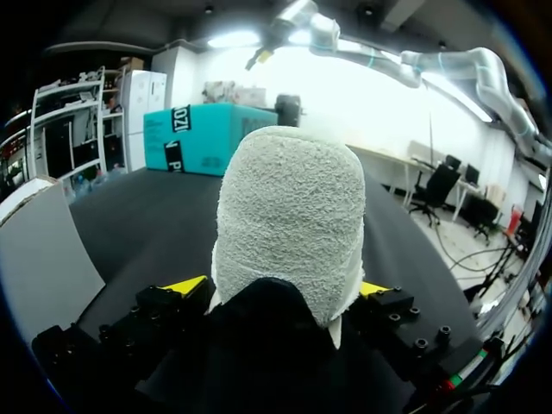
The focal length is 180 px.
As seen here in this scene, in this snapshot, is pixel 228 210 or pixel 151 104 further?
pixel 151 104

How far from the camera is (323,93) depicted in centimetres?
248.7

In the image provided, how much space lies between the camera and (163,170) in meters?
0.397

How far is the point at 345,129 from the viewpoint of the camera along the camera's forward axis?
266.6cm

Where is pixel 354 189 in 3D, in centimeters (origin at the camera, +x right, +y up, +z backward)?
(2.8, 0.8, -6.0)

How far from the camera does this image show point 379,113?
2.405 metres

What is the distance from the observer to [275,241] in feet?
0.203

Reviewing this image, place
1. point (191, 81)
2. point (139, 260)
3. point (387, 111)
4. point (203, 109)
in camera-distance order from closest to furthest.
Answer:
point (139, 260), point (203, 109), point (387, 111), point (191, 81)

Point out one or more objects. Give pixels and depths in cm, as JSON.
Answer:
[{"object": "teal shoebox", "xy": [203, 139], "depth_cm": 34.1}, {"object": "bench", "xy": [147, 216], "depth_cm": 21.1}]

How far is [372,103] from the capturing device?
93.01 inches

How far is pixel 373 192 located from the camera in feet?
1.319

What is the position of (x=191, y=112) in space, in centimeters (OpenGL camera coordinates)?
(-18.2, 21.1, -31.6)

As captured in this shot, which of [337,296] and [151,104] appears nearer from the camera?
[337,296]

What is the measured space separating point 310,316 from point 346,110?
321.5 centimetres

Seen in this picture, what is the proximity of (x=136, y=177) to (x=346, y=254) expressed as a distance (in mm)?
483

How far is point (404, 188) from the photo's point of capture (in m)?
2.913

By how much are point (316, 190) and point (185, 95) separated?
396.1cm

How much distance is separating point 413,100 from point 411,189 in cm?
167.4
